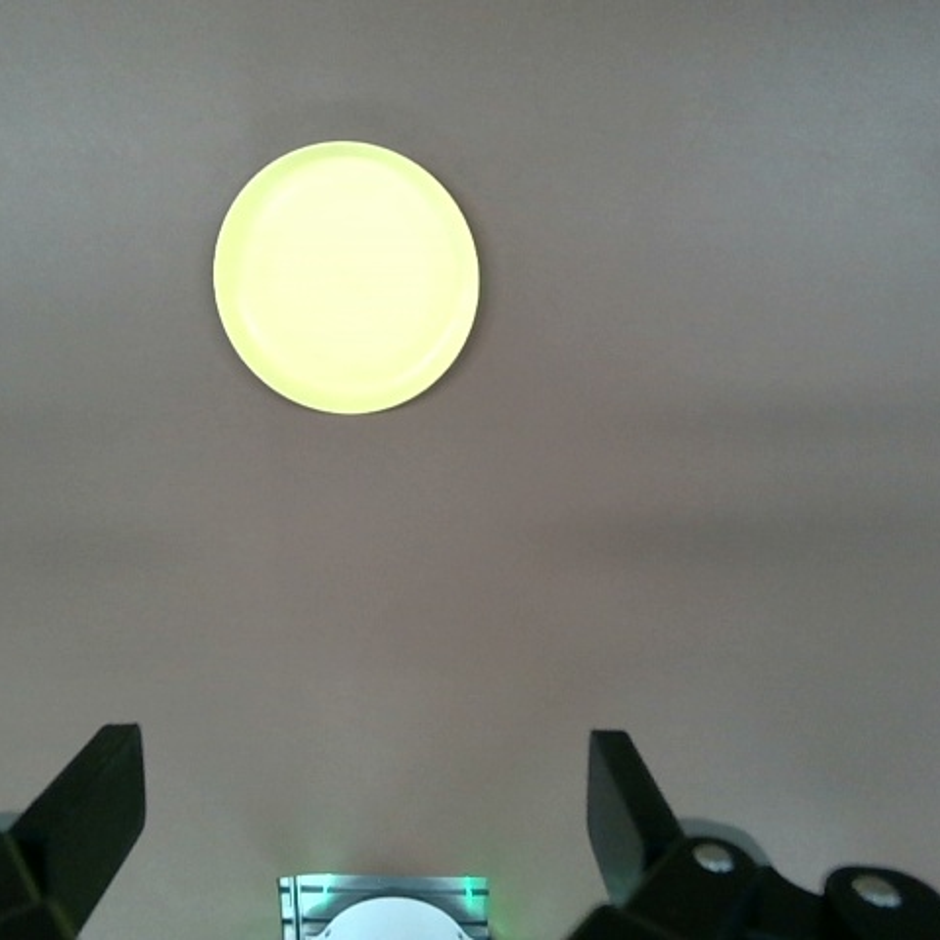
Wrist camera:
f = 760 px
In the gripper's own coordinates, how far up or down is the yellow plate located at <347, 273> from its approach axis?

Up 157 mm

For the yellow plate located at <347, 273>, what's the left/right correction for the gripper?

Left 40 mm

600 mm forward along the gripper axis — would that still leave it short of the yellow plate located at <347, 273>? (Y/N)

N

